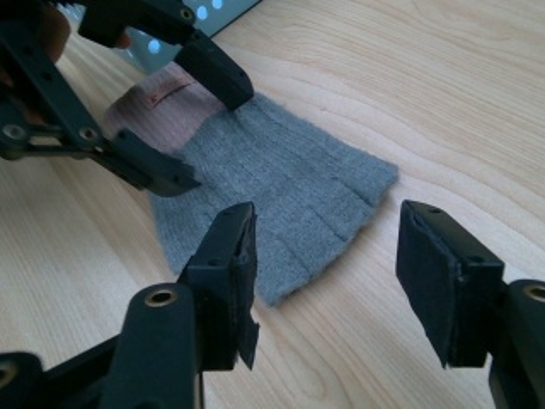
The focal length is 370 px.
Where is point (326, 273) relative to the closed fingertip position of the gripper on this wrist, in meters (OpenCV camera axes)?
(0.011, 0.028, 0.070)

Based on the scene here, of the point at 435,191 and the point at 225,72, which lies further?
the point at 225,72

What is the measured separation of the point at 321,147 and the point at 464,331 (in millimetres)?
152

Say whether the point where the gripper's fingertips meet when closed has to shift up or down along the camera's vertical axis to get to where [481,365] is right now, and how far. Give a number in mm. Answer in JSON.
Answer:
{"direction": "down", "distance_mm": 27}

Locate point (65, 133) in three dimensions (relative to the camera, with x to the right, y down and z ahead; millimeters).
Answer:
(-88, -30, 163)

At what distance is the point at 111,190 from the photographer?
0.239 metres

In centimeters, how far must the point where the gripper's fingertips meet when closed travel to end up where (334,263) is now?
7.7

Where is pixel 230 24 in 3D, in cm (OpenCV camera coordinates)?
(-3.3, -14.6, 30.3)

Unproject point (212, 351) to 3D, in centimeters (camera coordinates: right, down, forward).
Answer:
(-1.2, 2.9, 7.4)

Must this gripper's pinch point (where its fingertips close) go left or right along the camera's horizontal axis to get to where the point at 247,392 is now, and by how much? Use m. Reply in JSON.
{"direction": "left", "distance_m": 0.027}

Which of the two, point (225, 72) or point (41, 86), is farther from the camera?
point (225, 72)

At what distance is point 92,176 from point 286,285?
154 mm

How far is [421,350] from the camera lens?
0.509ft

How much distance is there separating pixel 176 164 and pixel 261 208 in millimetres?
50

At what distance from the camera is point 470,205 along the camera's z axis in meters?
0.184

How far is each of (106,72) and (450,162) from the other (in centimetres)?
26.7

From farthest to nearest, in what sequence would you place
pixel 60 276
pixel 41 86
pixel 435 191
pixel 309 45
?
pixel 309 45 > pixel 60 276 > pixel 435 191 > pixel 41 86

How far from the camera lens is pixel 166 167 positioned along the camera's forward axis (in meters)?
0.189

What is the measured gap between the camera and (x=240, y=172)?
8.56 inches

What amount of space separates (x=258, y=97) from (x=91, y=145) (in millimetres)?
115

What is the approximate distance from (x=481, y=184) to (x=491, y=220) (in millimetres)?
21

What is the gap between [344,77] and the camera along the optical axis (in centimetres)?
24.7

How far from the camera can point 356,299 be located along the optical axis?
0.564ft

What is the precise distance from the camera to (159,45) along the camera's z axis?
269 millimetres

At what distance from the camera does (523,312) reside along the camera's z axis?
0.194 ft

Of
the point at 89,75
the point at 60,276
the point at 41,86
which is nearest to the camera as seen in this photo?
the point at 41,86
